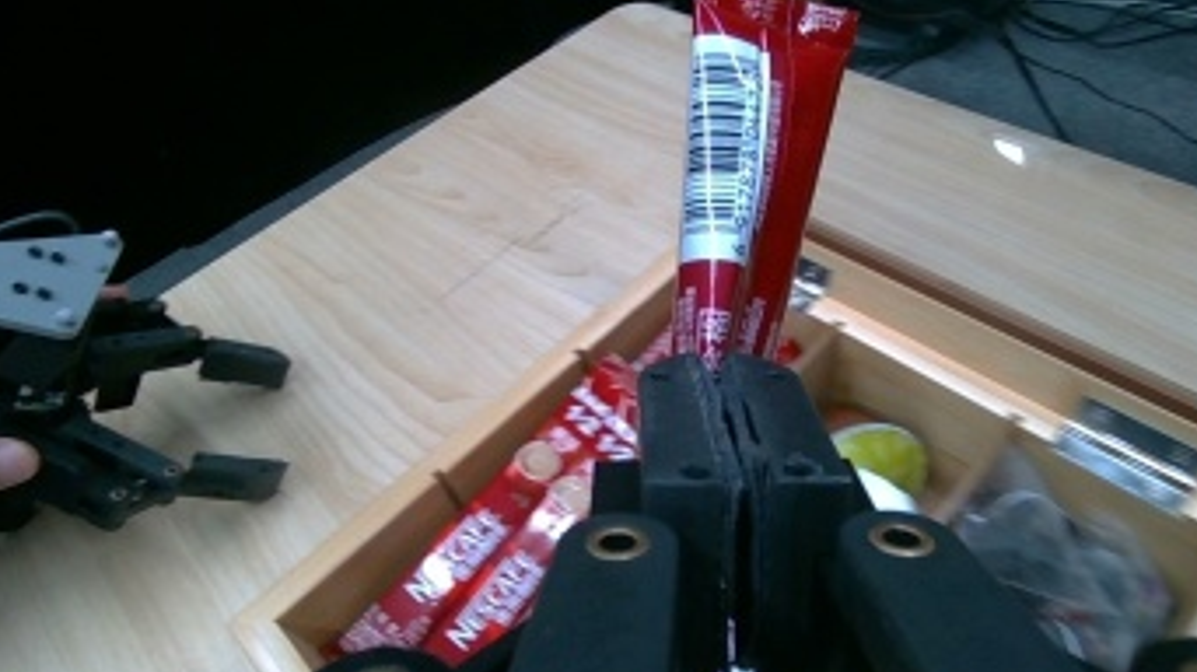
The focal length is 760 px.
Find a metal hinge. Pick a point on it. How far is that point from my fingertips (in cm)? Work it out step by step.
Where the fingertips would meet: at (706, 404), depth ≈ 11.2 cm
Metal hinge: at (1114, 446), depth ≈ 23.8 cm
Ahead = object depth - fingertip depth = 23.8 - 11.2 = 12.6 cm
Right of the fingertips ≈ 13.8 cm
Down from the fingertips ≈ 2.1 cm
Straight-line distance = sqrt(ahead^2 + right^2 + down^2) = sqrt(12.6^2 + 13.8^2 + 2.1^2) = 18.8 cm
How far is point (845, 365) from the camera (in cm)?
29.1
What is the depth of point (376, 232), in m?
0.475
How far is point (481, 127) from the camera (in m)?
0.533
